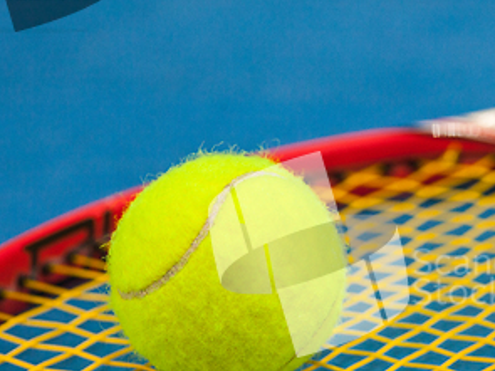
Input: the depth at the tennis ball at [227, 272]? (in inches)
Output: 14.2
